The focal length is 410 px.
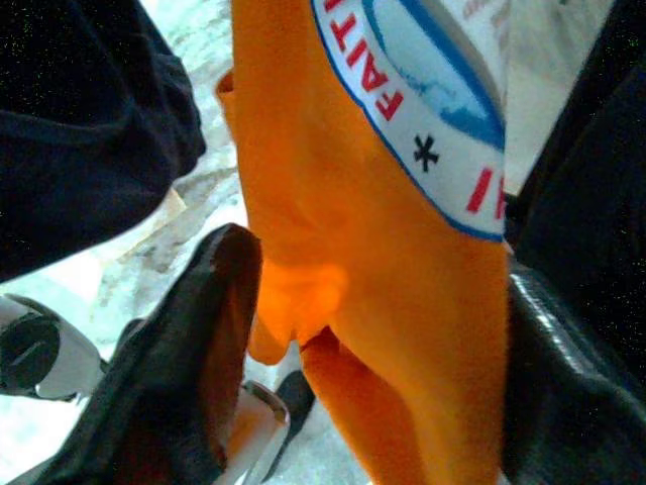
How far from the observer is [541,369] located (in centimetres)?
6.0

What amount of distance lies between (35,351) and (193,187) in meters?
0.557

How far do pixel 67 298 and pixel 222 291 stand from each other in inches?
36.62

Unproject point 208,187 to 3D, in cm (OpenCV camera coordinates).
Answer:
(-25.2, -11.4, 91.2)

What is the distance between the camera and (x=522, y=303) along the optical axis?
0.215 ft

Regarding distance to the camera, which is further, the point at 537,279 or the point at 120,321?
the point at 120,321

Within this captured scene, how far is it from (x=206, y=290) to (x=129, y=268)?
87.8 centimetres

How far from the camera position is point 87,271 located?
0.861 m

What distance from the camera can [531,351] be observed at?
0.062m

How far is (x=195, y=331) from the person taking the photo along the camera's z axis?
0.206ft

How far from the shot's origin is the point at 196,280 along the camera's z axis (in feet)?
0.235

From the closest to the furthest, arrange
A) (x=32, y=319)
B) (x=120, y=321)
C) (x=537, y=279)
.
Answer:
(x=537, y=279) → (x=32, y=319) → (x=120, y=321)

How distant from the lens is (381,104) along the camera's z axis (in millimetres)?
69

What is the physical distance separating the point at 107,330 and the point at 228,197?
36.1cm

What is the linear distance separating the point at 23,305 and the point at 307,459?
51.0 centimetres

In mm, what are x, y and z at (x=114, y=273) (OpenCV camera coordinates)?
(-433, 71, 856)

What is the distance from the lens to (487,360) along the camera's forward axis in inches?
2.51

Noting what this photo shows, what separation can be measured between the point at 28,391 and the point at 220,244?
17.69 inches

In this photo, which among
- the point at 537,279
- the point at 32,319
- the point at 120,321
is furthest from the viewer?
the point at 120,321

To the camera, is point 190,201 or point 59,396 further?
point 190,201

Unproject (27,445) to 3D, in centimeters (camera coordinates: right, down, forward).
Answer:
(-52.5, 36.7, 73.7)

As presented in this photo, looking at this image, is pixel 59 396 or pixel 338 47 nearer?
pixel 338 47

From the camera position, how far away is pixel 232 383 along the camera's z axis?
75mm
